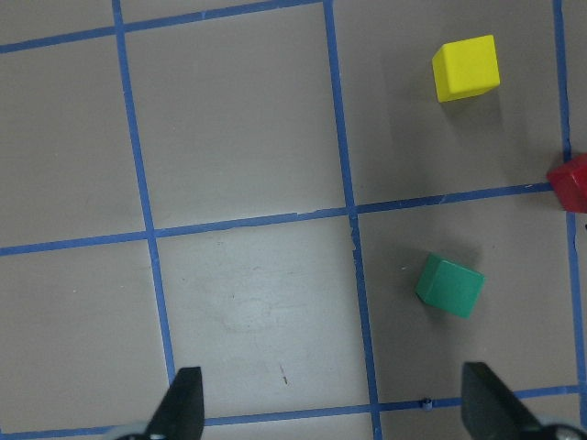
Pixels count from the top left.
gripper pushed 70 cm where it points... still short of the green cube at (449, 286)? no
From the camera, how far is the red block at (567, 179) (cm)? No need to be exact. 43 cm
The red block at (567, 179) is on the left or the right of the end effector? right
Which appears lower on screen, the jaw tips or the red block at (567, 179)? the jaw tips
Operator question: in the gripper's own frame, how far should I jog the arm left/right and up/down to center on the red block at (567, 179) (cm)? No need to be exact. right 27 cm, up 7 cm
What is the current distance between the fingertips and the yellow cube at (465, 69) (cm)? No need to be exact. 37 cm
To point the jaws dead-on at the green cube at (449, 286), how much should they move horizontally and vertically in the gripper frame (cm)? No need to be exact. right 15 cm, down 4 cm
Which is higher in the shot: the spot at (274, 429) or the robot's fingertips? the robot's fingertips
